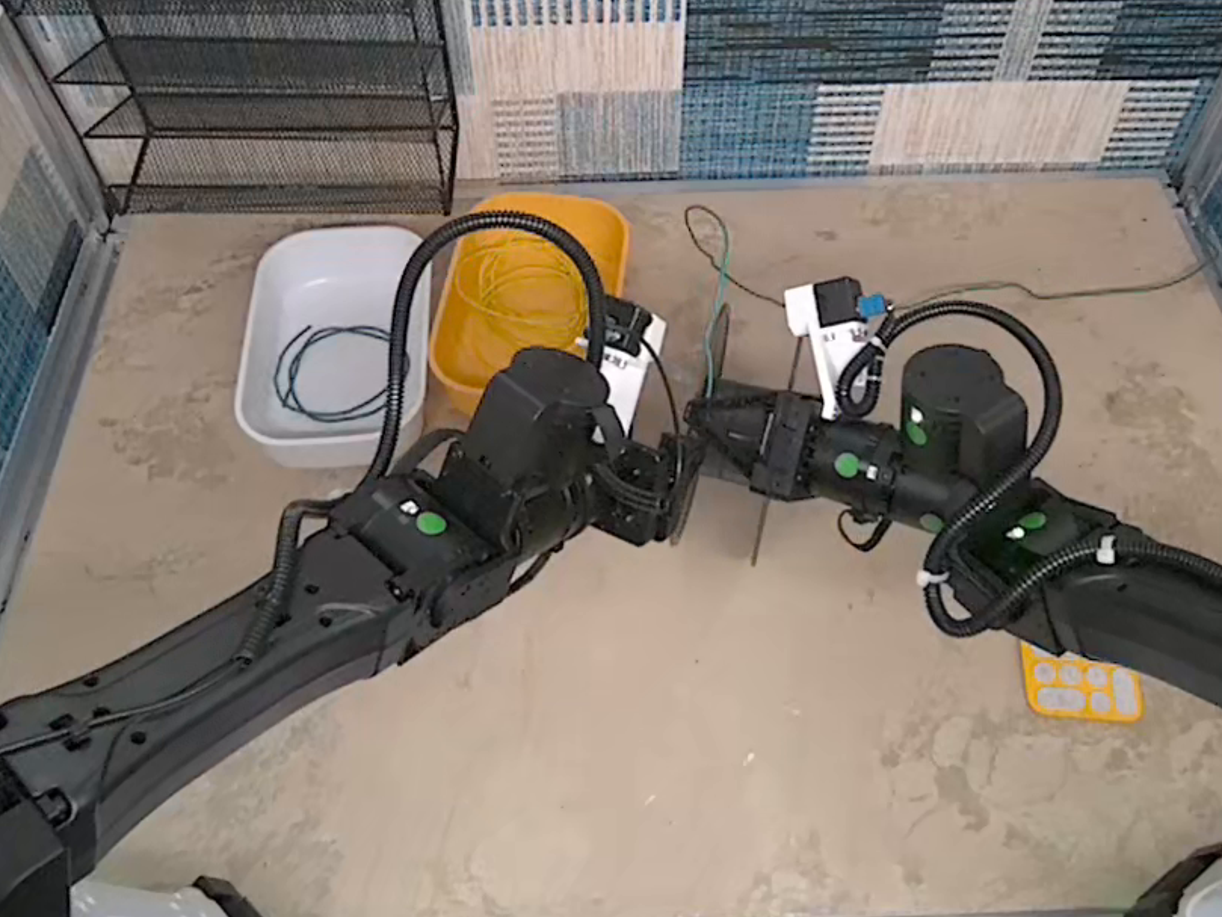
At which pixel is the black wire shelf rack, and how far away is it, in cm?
(224, 40), 112.3 cm
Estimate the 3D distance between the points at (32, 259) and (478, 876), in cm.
74.3
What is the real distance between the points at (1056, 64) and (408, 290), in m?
0.824
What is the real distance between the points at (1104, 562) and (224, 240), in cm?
91.5
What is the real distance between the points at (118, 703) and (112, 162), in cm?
88.7
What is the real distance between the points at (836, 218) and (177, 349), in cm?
68.3
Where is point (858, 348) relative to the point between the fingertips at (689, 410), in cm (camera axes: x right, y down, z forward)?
10.6, -4.6, -5.7
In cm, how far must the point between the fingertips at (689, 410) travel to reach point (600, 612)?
23.2
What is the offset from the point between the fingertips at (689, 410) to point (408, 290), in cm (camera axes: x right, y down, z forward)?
-17.0, -8.3, -15.9
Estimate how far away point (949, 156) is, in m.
1.269
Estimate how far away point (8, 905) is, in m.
0.397
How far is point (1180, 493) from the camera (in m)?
1.004
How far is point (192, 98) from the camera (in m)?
1.162
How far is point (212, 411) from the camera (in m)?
1.058
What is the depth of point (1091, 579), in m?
0.598
